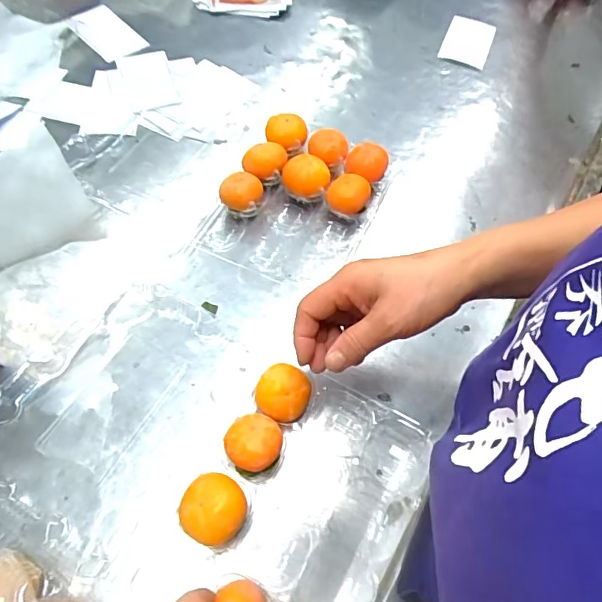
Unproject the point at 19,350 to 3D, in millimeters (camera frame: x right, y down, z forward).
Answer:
(-263, 47, 438)

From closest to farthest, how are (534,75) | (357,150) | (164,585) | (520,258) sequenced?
(520,258)
(164,585)
(357,150)
(534,75)

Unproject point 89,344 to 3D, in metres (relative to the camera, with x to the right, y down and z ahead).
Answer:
(-0.204, 0.042, 0.450)

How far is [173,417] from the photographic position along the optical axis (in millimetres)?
418

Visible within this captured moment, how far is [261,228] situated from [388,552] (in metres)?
0.33

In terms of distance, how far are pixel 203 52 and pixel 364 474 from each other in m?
0.60

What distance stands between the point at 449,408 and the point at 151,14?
2.318ft

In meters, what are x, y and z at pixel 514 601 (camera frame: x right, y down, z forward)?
(0.074, 0.104, 0.162)

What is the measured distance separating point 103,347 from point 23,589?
7.86 inches

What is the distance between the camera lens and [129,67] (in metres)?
0.65

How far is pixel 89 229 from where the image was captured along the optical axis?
506 mm

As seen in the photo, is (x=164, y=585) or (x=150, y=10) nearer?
(x=164, y=585)

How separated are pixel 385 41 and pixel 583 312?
646 mm

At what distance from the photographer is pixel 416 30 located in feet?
2.41

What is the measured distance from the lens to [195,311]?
18.44 inches

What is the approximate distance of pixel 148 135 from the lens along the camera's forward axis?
58.1 centimetres

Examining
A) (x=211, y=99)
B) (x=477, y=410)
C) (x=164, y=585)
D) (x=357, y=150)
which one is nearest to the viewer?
(x=477, y=410)

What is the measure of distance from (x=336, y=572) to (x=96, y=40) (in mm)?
732

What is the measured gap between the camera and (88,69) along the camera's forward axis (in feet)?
2.08

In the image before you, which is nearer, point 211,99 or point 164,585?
point 164,585

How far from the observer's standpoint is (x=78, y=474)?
1.272ft

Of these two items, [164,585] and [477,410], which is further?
[164,585]

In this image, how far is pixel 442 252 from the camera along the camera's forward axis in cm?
33.3
